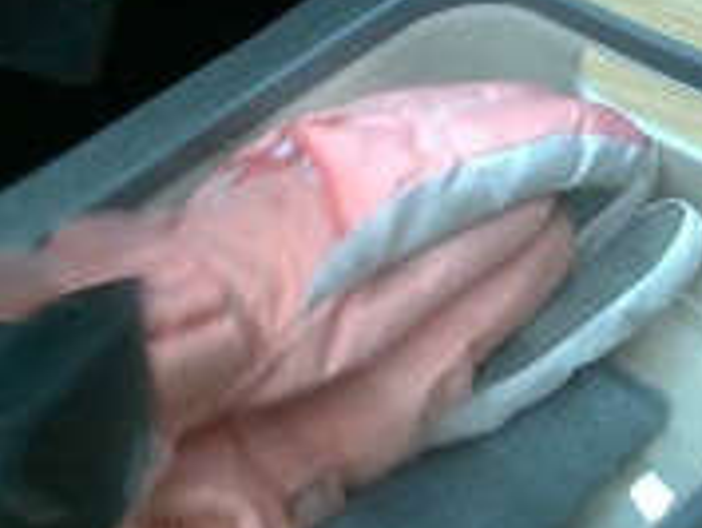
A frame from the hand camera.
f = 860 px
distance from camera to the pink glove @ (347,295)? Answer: 7.9 inches, roughly.
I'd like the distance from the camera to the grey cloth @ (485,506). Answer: About 9.2 inches.
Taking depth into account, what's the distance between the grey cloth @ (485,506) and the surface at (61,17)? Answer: Somewhere around 6.3 inches.
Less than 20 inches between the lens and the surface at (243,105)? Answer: yes
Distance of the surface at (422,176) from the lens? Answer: It's about 8.1 inches away.
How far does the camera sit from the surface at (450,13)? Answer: Close to 12.1 inches.
